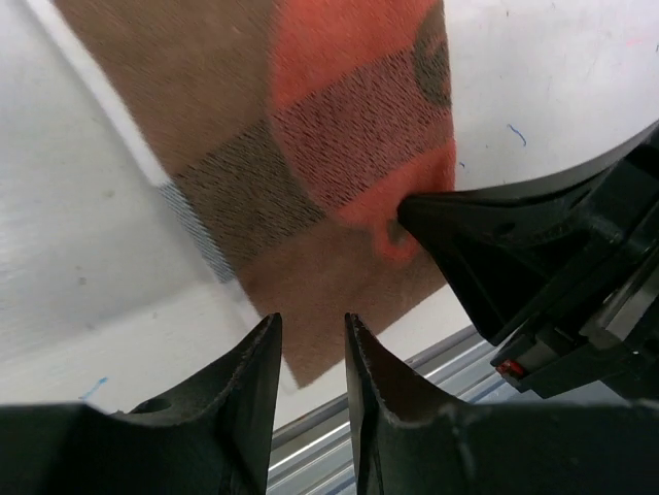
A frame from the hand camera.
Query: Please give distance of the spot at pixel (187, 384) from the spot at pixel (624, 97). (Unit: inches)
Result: 13.0 inches
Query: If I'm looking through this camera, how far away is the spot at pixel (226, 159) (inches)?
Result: 5.9 inches
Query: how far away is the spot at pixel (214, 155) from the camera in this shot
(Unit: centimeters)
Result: 14.7 centimeters
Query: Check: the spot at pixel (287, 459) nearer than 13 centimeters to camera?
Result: no
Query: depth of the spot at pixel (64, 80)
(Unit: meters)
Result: 0.126 meters
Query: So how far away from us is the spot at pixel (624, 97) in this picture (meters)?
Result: 0.276 meters
